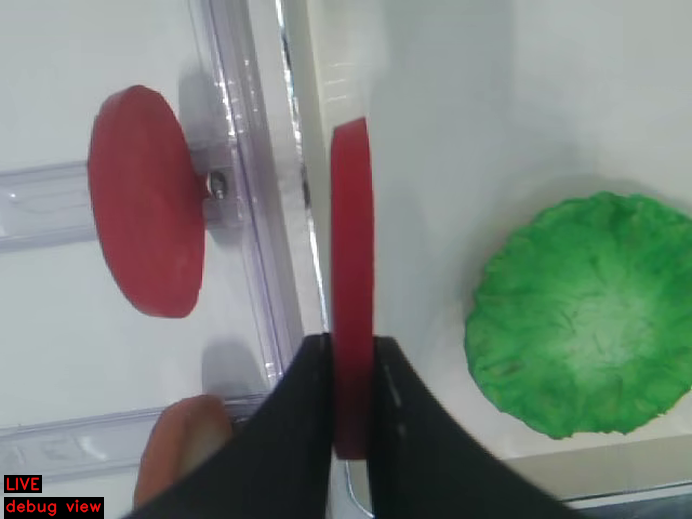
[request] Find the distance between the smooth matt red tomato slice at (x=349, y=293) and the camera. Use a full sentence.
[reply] The smooth matt red tomato slice at (x=349, y=293) has a depth from the camera of 95 millimetres.
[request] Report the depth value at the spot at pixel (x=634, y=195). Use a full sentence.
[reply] Seen from the camera, the spot at pixel (x=634, y=195) lies at a depth of 216 millimetres.
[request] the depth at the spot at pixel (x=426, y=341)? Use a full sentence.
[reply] From where the picture was taken, the spot at pixel (x=426, y=341) is about 261 millimetres away.
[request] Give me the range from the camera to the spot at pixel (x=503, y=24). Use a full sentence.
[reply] The estimated depth of the spot at pixel (x=503, y=24) from the camera is 210 millimetres.
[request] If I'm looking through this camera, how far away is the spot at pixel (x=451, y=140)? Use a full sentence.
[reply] From the lens, the spot at pixel (x=451, y=140) is about 226 millimetres away.
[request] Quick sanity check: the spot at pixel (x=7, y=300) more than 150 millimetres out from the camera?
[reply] Yep
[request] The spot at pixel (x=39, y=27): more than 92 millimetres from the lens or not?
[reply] Yep
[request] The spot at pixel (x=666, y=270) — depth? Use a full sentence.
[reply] Seen from the camera, the spot at pixel (x=666, y=270) lies at a depth of 231 millimetres.
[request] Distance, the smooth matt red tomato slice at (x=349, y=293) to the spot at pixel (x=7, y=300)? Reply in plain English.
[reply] Straight-line distance, the smooth matt red tomato slice at (x=349, y=293) to the spot at pixel (x=7, y=300): 219 millimetres.
